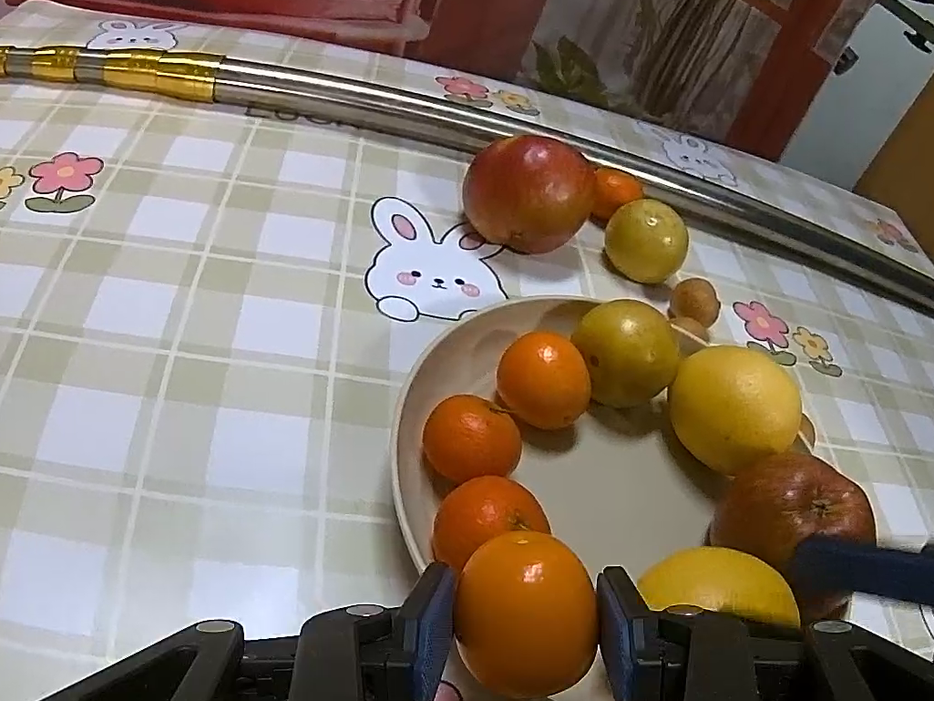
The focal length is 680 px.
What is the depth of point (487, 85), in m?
0.49
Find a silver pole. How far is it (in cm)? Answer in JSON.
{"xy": [445, 108], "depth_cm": 38.4}
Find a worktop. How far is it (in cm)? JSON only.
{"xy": [126, 350], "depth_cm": 23.4}
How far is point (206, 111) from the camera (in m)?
0.35
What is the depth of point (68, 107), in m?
0.31
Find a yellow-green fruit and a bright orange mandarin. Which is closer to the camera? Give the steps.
Yellow-green fruit: pixel (627, 353), depth ≈ 27.4 cm
Bright orange mandarin: pixel (527, 614), depth ≈ 13.2 cm
Compare the depths: 13.2 < 27.4
Answer: bright orange mandarin
